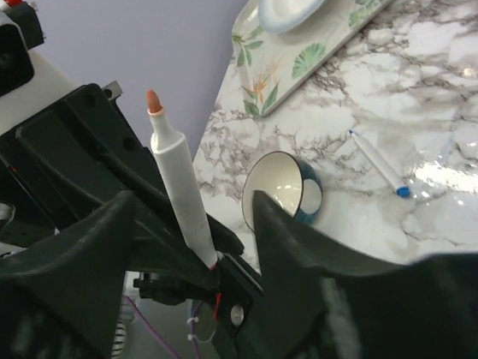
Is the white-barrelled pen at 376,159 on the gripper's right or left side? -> right
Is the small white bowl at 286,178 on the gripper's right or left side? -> right
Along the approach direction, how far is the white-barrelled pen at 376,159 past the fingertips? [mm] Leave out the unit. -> 160
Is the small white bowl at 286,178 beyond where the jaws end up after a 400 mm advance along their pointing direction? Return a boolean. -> false
